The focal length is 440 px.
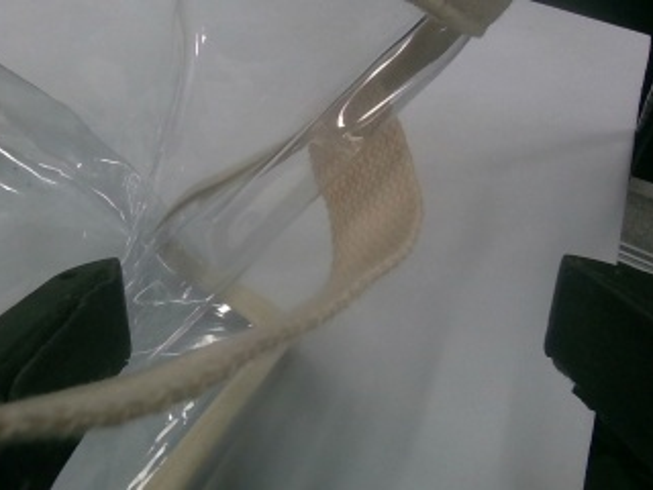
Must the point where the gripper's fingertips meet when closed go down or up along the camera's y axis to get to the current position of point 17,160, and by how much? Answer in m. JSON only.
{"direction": "up", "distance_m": 0.052}

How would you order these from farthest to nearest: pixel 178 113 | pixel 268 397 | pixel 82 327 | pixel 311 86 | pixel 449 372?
pixel 311 86, pixel 178 113, pixel 449 372, pixel 268 397, pixel 82 327

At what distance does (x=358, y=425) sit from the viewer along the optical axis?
6.33 inches

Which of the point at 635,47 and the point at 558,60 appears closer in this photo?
the point at 558,60

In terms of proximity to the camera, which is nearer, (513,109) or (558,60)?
(513,109)

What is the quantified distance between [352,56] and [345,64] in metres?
0.02

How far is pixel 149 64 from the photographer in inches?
12.16

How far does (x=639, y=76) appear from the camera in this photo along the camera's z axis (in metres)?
0.41

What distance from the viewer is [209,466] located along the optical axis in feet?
0.46

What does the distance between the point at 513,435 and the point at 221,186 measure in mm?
171

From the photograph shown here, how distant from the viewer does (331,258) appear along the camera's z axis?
0.21 metres

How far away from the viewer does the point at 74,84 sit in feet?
0.91

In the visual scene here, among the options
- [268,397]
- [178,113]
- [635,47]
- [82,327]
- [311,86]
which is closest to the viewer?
[82,327]

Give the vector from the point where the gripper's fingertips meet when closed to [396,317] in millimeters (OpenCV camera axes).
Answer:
(29, 24, 82)

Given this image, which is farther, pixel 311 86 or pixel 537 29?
pixel 537 29

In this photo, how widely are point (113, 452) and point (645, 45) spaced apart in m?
0.56

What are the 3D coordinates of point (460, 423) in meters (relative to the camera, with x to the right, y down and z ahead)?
(0.049, 0.066, 0.168)

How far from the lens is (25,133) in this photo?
0.23 meters

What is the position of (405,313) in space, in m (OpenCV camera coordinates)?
(0.034, 0.030, 0.198)

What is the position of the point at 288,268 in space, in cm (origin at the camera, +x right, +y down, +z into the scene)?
(-1.8, 1.1, 20.4)

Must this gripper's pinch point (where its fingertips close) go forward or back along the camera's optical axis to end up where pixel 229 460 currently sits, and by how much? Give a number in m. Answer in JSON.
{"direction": "forward", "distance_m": 0.031}

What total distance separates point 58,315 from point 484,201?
0.782ft

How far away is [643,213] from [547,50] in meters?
1.26

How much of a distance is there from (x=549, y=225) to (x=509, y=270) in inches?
1.94

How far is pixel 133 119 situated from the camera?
264mm

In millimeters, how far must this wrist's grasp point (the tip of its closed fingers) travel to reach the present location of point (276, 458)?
75

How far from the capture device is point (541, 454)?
0.17 meters
